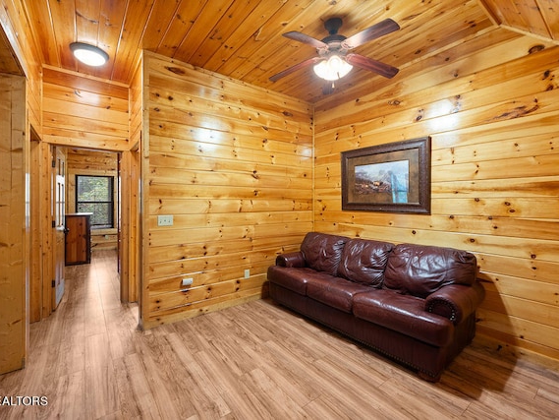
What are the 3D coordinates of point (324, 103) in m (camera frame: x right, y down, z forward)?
(0.66, -1.59, 3.96)

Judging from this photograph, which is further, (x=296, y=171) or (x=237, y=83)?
(x=296, y=171)

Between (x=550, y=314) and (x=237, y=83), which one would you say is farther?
(x=237, y=83)

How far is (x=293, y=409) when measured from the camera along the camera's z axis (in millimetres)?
1700

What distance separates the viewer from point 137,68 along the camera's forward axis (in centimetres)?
292

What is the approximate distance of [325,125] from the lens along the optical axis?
13.0 ft

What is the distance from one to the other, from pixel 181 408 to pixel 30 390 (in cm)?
111

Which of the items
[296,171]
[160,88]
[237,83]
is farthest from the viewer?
[296,171]

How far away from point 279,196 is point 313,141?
1097mm

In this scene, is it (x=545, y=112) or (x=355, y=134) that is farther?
(x=355, y=134)

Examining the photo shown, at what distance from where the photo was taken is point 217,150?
3172mm

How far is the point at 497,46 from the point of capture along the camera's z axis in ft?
8.00

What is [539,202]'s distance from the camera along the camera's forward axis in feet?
7.39

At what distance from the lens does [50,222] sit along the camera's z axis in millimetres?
2995

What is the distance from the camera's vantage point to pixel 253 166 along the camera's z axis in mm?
3490

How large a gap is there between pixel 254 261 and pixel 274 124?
6.30ft

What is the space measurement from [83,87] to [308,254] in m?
3.45

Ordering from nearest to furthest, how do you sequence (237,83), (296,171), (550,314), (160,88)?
(550,314)
(160,88)
(237,83)
(296,171)

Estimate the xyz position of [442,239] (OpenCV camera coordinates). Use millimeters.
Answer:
(1665, 300, 2773)

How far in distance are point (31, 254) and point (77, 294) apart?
4.01 feet

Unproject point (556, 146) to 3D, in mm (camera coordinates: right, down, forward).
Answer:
(2188, -507, 2179)

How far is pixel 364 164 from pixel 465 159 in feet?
3.48

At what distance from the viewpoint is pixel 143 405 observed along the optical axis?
1691 millimetres
